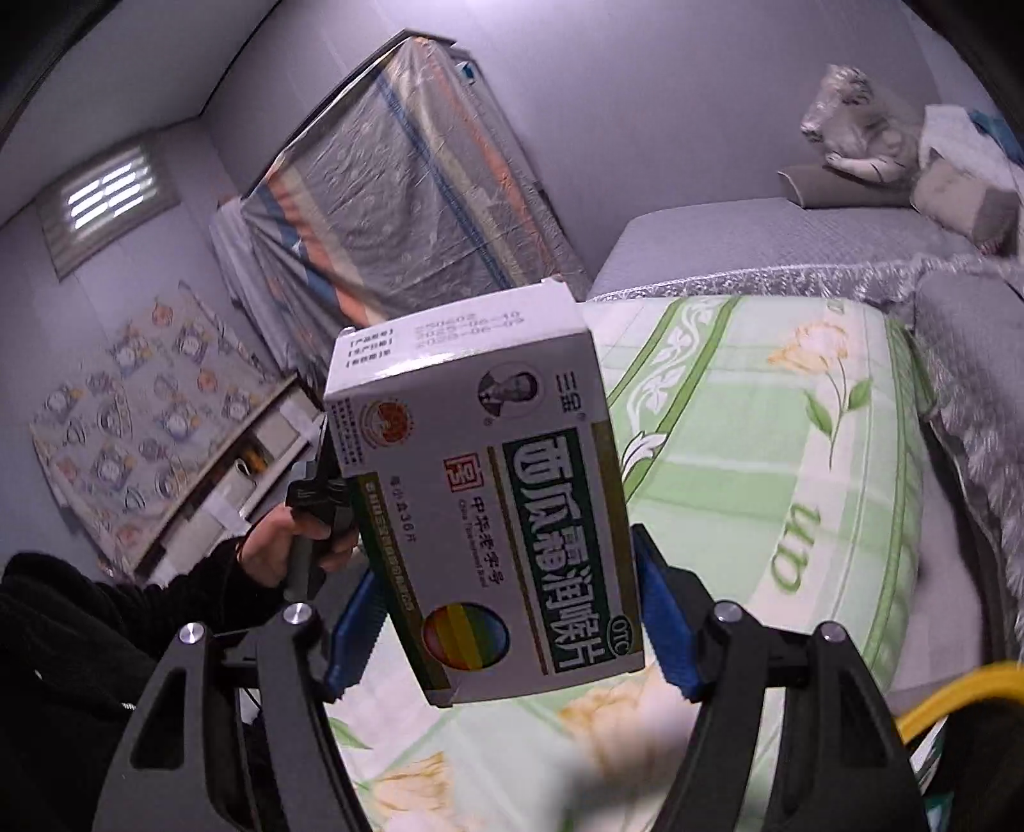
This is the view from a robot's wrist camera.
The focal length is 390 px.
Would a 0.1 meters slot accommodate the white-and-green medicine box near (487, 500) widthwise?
yep
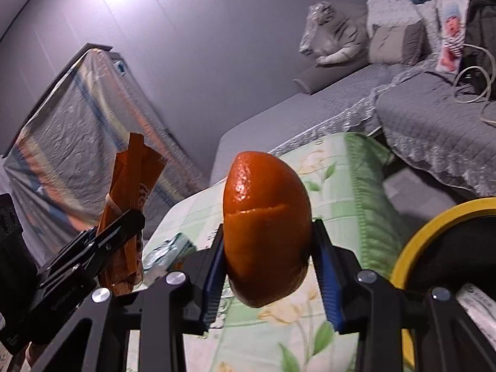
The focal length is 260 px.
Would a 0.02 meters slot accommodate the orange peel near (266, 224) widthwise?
nope
